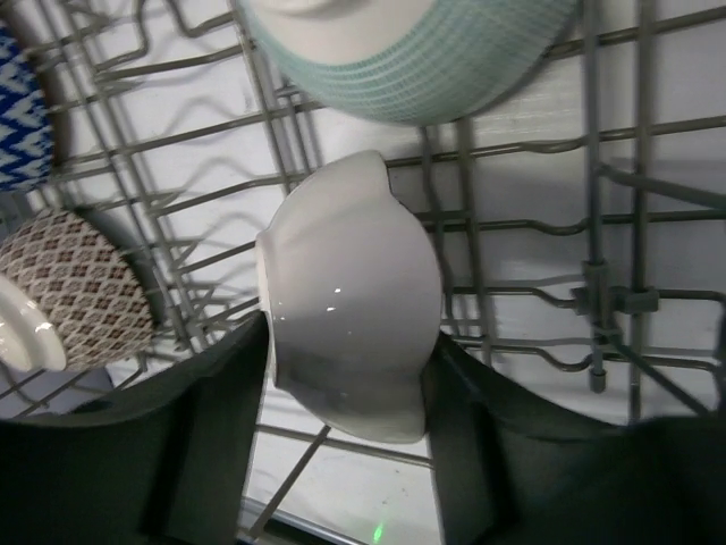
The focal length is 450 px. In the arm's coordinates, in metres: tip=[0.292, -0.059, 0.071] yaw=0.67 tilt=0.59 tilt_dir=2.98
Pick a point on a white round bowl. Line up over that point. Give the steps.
White round bowl: at (348, 267)
Spot straight below the gripper: (343, 328)
Error right in the image ≈ 0.010 m
Error up in the image ≈ 0.032 m
Image right, in the arm's axes = (cos(yaw), sin(yaw)) = (cos(0.67), sin(0.67)) = (0.784, 0.621)
Image up, in the arm's axes = (-sin(yaw), cos(yaw)) = (-0.621, 0.784)
Move = error right × image right + error up × image up = 0.010 × (0.784, 0.621) + 0.032 × (-0.621, 0.784) = (-0.012, 0.031) m
Target = tip + move = (0.292, -0.059) + (-0.012, 0.031) = (0.280, -0.028) m
Distance to move = √((-0.012)² + 0.031²) = 0.033 m
Lined up before the move (within 0.02 m)? 0.033 ≥ 0.02, so no
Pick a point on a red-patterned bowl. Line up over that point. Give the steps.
Red-patterned bowl: at (59, 260)
Spot straight below the gripper: (343, 328)
Error right in the image ≈ -0.202 m
Error up in the image ≈ -0.025 m (as if seen from straight overhead; perspective puts the point's pixel above the landing spot)
Image right, in the arm's axes = (cos(yaw), sin(yaw)) = (cos(0.67), sin(0.67)) = (0.784, 0.621)
Image up, in the arm's axes = (-sin(yaw), cos(yaw)) = (-0.621, 0.784)
Move = error right × image right + error up × image up = -0.202 × (0.784, 0.621) + (-0.025) × (-0.621, 0.784) = (-0.143, -0.145) m
Target = tip + move = (0.292, -0.059) + (-0.143, -0.145) = (0.149, -0.204) m
Distance to move = √((-0.143)² + (-0.145)²) = 0.204 m
Lined up before the move (within 0.02 m)? 0.204 ≥ 0.02, so no
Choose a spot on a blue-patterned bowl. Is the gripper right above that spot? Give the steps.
Blue-patterned bowl: at (394, 61)
Spot straight below the gripper: (343, 328)
Error right in the image ≈ 0.012 m
Error up in the image ≈ 0.081 m
Image right, in the arm's axes = (cos(yaw), sin(yaw)) = (cos(0.67), sin(0.67)) = (0.784, 0.621)
Image up, in the arm's axes = (-sin(yaw), cos(yaw)) = (-0.621, 0.784)
Move = error right × image right + error up × image up = 0.012 × (0.784, 0.621) + 0.081 × (-0.621, 0.784) = (-0.041, 0.071) m
Target = tip + move = (0.292, -0.059) + (-0.041, 0.071) = (0.251, 0.012) m
Distance to move = √((-0.041)² + 0.071²) = 0.082 m
Lined up (within 0.02 m)? 0.082 ≥ 0.02, so no
